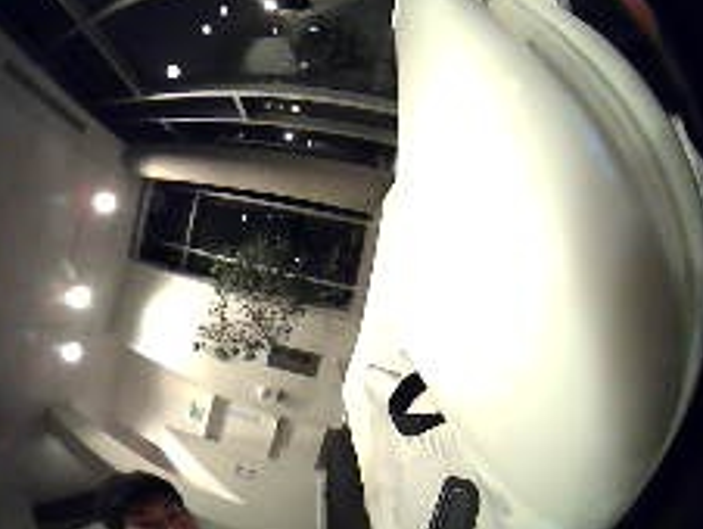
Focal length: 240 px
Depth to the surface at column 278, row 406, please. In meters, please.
2.91 m.

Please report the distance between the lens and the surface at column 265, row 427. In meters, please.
2.88 m.

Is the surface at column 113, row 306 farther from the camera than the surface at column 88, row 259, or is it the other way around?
The surface at column 113, row 306.

